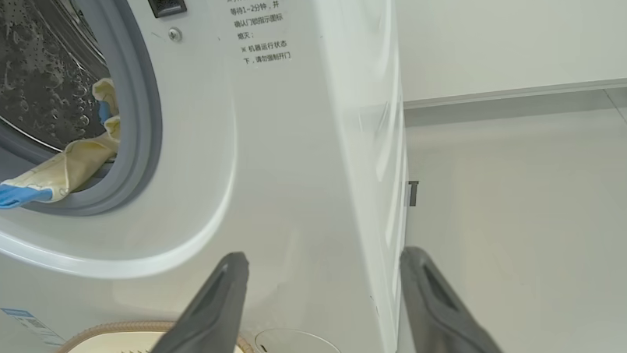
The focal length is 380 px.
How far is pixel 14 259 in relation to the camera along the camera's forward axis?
45.1 cm

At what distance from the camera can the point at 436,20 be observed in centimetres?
72.8

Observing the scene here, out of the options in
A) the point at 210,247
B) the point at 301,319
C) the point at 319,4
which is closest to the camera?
the point at 319,4

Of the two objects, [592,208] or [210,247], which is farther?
[592,208]

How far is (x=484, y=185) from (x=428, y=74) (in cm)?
25.3

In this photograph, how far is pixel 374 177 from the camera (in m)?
0.343

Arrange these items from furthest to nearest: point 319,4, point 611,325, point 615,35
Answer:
point 615,35 > point 611,325 > point 319,4

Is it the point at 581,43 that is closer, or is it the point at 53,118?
the point at 53,118

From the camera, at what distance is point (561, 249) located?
0.566 metres

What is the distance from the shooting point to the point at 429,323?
0.083 m

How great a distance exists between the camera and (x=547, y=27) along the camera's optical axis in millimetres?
701

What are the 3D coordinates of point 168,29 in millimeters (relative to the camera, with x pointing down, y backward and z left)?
(-93, -253, 92)

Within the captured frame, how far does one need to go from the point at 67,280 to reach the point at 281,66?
16.14 inches

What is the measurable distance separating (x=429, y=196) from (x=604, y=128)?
1.299 ft

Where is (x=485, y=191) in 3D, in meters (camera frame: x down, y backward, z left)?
(0.028, -0.710, -0.325)

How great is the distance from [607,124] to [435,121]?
0.354m

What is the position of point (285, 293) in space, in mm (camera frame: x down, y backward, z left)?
(116, -370, 27)

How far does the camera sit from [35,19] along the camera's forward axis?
1.737 feet

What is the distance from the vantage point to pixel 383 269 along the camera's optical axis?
0.370 m

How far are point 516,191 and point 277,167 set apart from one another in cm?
57.7

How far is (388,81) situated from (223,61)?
0.269m

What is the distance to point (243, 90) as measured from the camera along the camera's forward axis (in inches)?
9.55
